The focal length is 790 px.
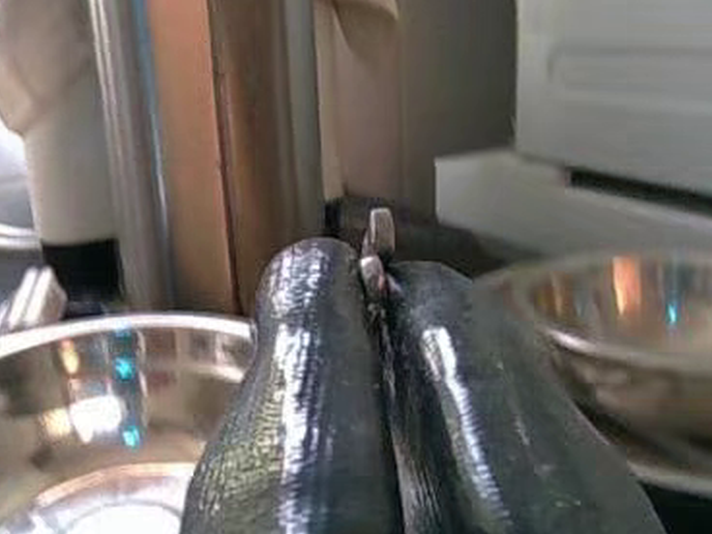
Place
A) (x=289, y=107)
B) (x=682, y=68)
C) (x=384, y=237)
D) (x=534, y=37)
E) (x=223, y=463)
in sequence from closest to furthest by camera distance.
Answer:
1. (x=223, y=463)
2. (x=384, y=237)
3. (x=289, y=107)
4. (x=682, y=68)
5. (x=534, y=37)

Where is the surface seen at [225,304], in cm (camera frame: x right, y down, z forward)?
(-6.7, 1.9, 39.4)

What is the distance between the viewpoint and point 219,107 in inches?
14.29

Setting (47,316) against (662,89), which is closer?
(47,316)

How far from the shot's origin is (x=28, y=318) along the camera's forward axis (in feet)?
1.225

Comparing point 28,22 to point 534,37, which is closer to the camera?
point 28,22

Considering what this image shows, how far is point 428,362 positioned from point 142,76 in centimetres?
31.3

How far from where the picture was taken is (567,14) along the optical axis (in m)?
0.531

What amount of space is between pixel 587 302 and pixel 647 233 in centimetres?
20.1

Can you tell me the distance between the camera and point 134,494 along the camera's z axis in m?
0.245

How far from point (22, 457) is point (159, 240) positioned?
0.513ft

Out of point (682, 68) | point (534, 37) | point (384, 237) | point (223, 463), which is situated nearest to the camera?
point (223, 463)

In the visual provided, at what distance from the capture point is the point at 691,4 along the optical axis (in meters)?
0.459

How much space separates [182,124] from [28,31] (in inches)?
5.08

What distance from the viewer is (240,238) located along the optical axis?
388mm

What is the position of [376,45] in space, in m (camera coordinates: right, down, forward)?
(0.014, -0.152, 0.532)

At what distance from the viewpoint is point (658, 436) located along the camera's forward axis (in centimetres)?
26.9

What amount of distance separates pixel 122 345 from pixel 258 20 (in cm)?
17.4

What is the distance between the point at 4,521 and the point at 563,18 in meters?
0.465

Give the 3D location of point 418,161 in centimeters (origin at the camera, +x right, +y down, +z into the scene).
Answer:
(6.0, -10.1, 75.0)

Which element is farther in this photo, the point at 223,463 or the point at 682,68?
the point at 682,68

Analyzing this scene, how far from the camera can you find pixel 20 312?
1.245ft

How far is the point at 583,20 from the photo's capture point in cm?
52.3
